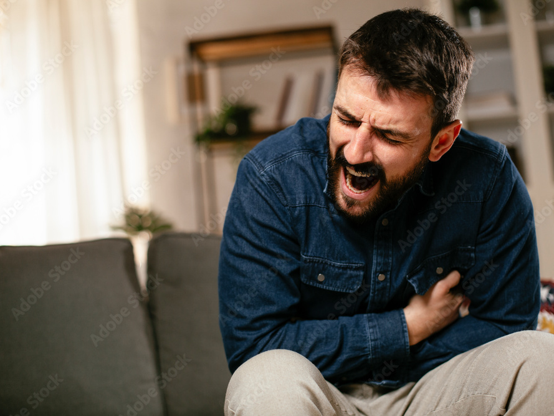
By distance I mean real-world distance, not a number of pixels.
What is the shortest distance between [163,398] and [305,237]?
2.32ft

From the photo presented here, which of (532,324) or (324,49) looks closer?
(532,324)

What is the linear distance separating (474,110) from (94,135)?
2.22 metres

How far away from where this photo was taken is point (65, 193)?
291cm

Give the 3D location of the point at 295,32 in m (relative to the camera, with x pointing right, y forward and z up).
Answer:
(0.12, 3.11, 1.09)

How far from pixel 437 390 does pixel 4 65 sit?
2805 mm

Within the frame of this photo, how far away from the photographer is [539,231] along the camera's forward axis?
267 centimetres

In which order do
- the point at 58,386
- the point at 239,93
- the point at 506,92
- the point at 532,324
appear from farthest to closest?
1. the point at 239,93
2. the point at 506,92
3. the point at 58,386
4. the point at 532,324

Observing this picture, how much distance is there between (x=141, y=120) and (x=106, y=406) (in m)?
2.37

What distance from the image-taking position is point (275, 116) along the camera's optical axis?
3215mm

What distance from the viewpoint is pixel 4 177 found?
2.61 metres

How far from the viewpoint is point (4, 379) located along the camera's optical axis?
1.28 m

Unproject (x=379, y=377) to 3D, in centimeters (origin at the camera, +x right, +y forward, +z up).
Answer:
(21, 104, -35)

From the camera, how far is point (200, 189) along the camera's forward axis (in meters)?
3.24

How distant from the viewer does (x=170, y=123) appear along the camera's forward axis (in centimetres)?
336

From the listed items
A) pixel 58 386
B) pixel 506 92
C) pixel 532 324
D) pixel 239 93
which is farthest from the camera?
pixel 239 93

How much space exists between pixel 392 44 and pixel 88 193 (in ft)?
8.24

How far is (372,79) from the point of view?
2.90ft

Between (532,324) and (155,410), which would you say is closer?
(532,324)

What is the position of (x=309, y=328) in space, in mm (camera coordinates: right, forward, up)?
(63, 968, -233)

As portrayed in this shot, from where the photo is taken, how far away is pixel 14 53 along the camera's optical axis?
280cm

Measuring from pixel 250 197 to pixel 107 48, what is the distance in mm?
2616

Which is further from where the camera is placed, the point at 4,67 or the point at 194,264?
the point at 4,67
